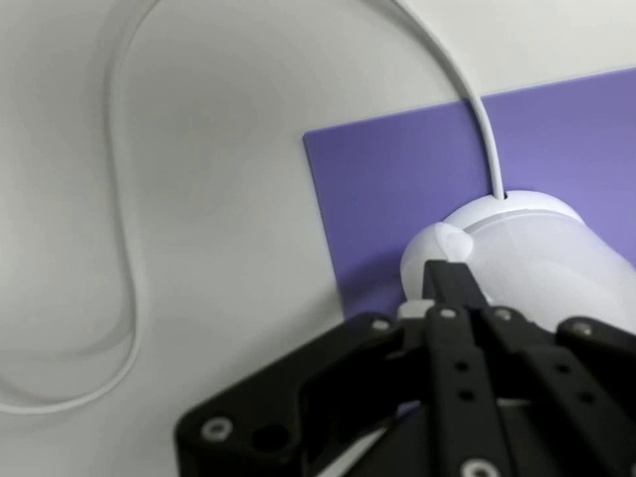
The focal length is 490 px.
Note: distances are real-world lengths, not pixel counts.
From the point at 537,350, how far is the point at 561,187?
262 mm

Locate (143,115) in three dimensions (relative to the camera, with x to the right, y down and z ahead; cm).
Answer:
(-10.6, -7.5, 30.9)

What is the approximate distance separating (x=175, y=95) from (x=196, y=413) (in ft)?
0.821

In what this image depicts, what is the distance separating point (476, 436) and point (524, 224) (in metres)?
0.242

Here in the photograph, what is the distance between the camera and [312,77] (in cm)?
29.7

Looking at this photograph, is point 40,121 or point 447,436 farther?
point 40,121

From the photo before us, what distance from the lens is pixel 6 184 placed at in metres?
0.329

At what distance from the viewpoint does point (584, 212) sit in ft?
1.097

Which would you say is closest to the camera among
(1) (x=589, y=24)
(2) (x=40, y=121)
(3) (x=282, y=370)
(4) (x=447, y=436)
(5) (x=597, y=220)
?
(4) (x=447, y=436)

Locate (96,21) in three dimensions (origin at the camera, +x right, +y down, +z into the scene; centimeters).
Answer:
(-12.3, -12.2, 28.5)

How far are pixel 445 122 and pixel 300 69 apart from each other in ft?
0.318

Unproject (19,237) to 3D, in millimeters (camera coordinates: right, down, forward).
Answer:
(-200, -1, 346)

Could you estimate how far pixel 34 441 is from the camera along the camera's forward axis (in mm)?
431

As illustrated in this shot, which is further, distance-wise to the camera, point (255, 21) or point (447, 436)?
point (255, 21)

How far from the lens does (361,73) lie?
29.5cm

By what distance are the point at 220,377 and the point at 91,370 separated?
0.098 metres

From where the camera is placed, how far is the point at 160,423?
0.426 m

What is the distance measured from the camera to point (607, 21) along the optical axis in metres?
0.278

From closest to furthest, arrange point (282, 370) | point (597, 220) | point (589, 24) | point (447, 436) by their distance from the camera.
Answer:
1. point (447, 436)
2. point (282, 370)
3. point (589, 24)
4. point (597, 220)

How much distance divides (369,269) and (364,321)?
0.240m

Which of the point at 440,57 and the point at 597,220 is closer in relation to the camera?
the point at 440,57

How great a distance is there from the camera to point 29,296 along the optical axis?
1.206 ft

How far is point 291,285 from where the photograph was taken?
1.198 feet
